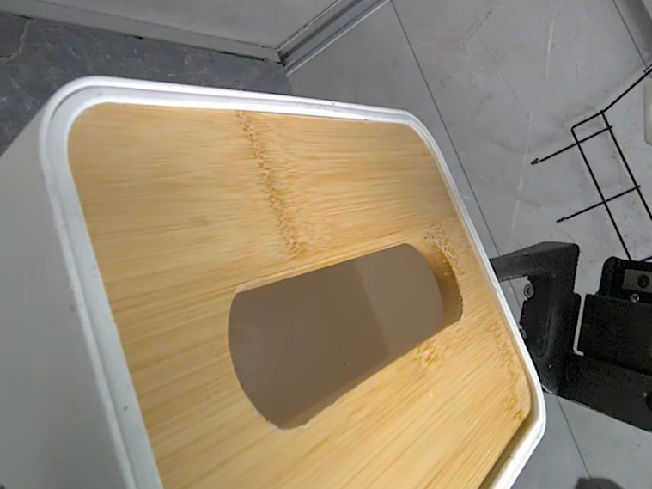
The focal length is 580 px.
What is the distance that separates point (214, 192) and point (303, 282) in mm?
33

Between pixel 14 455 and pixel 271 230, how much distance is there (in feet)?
0.228

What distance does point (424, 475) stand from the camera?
15.6cm

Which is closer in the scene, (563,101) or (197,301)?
(197,301)

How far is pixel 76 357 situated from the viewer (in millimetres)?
98

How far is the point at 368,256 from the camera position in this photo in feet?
0.566

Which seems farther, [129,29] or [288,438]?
[129,29]

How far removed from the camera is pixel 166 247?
0.115 meters

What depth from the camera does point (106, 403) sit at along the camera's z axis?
0.312ft

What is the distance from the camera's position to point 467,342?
198 mm

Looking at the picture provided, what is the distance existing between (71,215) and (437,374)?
4.62 inches

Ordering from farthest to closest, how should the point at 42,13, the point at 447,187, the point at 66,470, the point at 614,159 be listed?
the point at 614,159, the point at 42,13, the point at 447,187, the point at 66,470

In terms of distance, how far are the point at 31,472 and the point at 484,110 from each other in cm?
77.7

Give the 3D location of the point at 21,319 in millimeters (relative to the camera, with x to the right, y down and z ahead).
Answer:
(-57, 13, 106)

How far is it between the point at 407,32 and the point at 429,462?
2.553 feet

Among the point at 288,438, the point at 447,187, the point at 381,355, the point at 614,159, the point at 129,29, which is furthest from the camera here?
the point at 614,159

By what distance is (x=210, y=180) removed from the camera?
0.131 meters

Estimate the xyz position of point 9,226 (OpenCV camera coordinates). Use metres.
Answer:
(-0.061, -0.003, 0.107)

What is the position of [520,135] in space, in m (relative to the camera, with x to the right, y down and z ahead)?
(0.258, -0.140, 0.784)

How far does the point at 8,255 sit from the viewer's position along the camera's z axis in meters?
0.108

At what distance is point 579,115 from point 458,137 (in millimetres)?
159

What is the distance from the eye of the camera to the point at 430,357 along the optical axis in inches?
7.02

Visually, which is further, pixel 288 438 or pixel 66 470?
pixel 288 438
